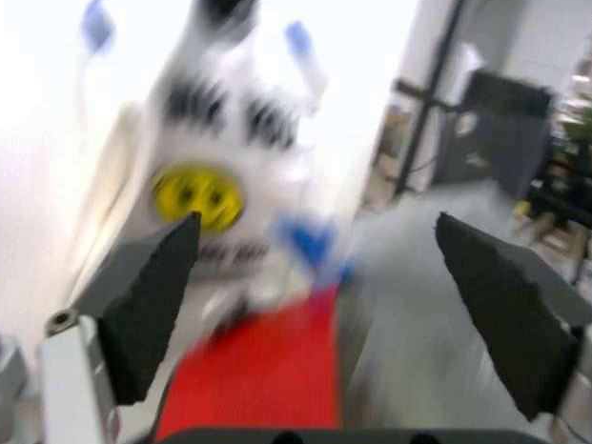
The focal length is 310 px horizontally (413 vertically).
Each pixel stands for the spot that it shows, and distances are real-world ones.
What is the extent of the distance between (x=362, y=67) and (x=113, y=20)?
46.6 cm

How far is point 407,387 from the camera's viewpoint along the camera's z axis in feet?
0.576

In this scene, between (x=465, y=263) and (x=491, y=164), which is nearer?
(x=465, y=263)

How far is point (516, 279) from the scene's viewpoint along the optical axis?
0.306 ft

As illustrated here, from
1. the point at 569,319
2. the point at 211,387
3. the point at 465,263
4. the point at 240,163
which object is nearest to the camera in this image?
the point at 569,319

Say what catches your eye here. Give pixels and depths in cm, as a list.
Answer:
- smiley bag [213, 185]: 38.6 cm

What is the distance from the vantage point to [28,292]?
0.976ft

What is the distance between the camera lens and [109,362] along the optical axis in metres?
0.077

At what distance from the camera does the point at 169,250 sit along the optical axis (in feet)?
0.329

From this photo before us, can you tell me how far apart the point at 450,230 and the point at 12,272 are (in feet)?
1.195

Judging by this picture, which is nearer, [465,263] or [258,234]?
[465,263]

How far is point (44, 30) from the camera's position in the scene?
0.806 feet

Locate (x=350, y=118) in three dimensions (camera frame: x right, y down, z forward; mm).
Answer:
(112, -158, 635)

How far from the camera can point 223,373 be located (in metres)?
0.234

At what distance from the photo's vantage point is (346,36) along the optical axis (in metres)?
0.539

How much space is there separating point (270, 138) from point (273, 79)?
0.056 meters

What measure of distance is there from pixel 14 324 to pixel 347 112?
1.815 feet

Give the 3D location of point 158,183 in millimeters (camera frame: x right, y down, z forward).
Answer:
(-157, -33, 352)
